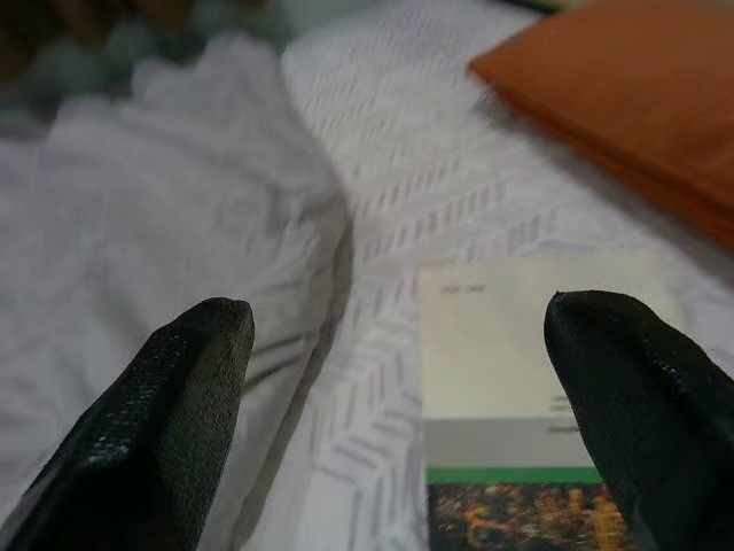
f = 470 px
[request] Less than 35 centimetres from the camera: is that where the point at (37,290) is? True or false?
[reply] false
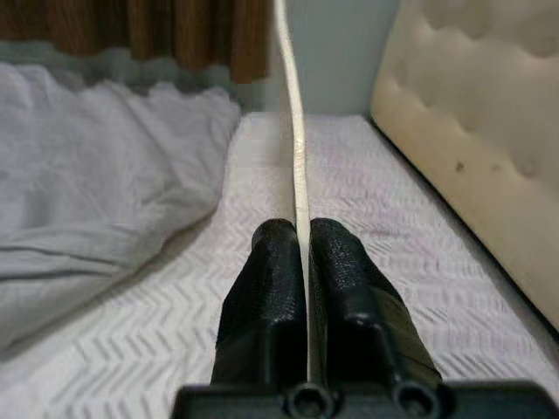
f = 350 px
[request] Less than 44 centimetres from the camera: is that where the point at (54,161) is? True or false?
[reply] false
